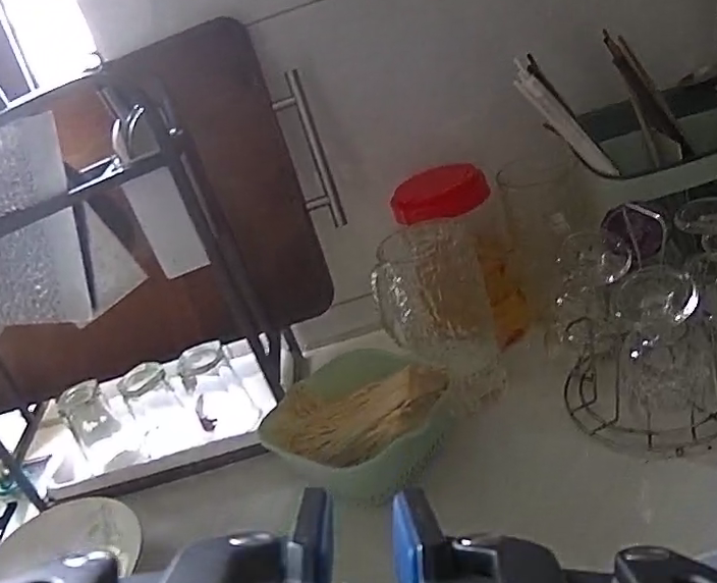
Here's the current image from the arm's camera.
Can you tell how far pixel [249, 332] is from the camera?
Answer: 24.8 in.
Depth-wise, which is further back, pixel [525, 360] or pixel [295, 563]?
Answer: Pixel [525, 360].
does pixel [440, 106] sit further than 14 in away from the lens
Answer: Yes.
Pixel [477, 145] is how far from the camera?
Answer: 28.7 in.
For this image, determine the depth of pixel [96, 464].
Answer: 29.3 in.
